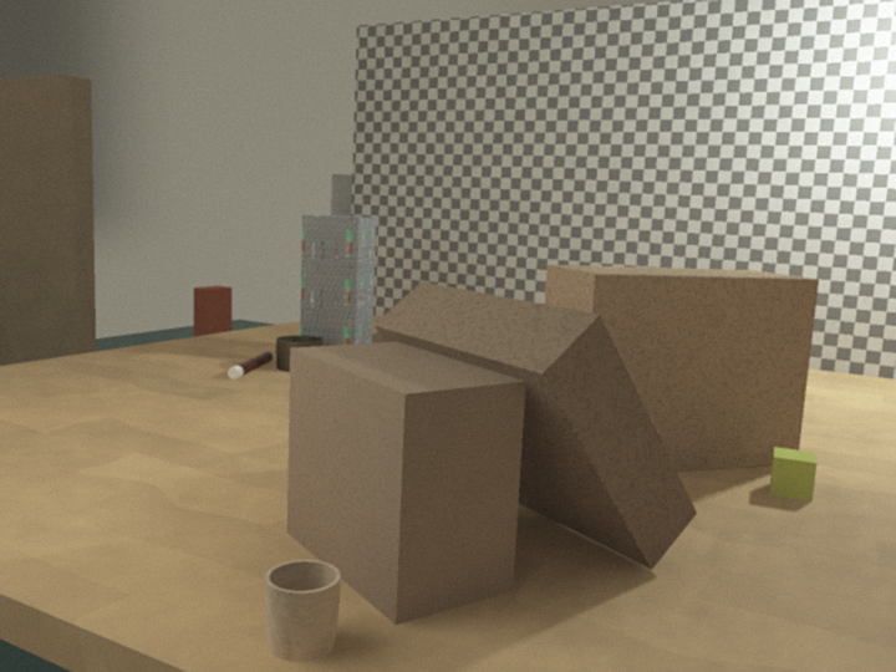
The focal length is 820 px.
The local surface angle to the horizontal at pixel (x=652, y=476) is 90 deg.
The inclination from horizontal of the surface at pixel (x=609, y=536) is 53 deg.
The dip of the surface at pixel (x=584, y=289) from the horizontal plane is 90 deg.
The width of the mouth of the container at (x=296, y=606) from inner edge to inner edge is 3.1 centimetres.
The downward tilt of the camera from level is 9 deg.
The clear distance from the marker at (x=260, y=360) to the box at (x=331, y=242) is 3.4 centimetres.
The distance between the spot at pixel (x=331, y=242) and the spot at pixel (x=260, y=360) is 17.5 centimetres.
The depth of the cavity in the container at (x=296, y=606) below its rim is 3.1 centimetres.
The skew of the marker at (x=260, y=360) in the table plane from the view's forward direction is 7 deg.
